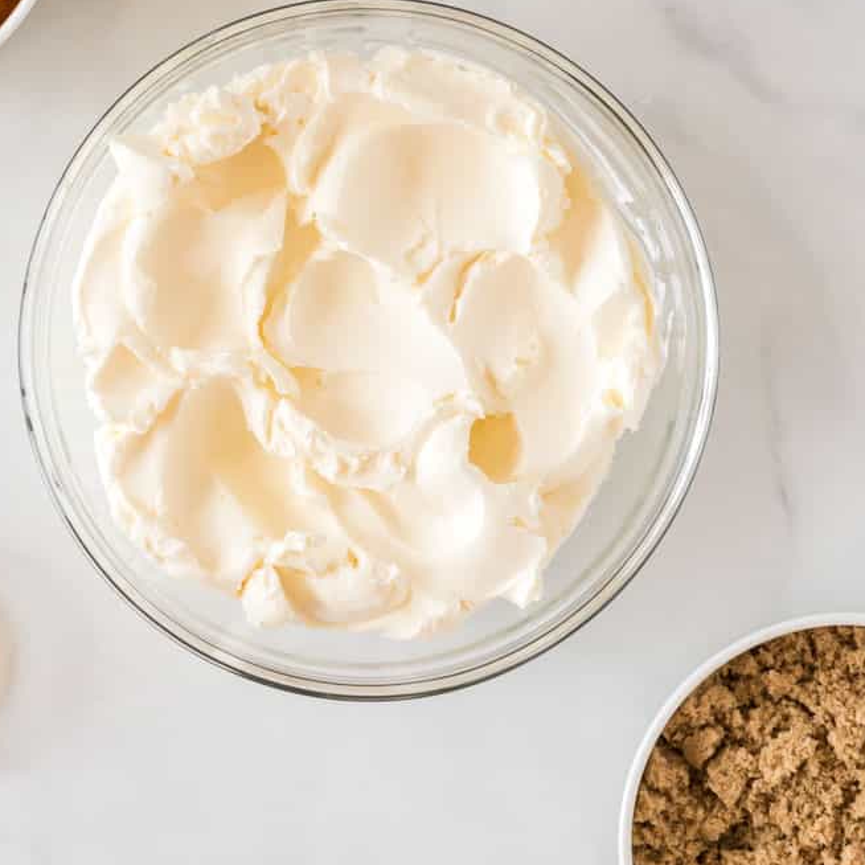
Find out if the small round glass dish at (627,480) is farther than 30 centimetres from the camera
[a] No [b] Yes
b
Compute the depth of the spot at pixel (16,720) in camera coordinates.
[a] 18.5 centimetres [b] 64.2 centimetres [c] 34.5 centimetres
b
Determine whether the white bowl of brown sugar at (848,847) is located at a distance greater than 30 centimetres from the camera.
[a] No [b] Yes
b
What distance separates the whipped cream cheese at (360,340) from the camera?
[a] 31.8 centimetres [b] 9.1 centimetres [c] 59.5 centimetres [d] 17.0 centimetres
c
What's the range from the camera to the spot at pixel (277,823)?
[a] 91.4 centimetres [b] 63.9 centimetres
b
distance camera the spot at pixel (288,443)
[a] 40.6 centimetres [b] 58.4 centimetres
b
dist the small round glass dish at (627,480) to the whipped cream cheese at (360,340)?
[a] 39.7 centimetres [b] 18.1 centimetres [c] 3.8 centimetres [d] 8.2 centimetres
d
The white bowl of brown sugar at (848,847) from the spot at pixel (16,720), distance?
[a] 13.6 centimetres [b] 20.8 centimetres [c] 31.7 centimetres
b
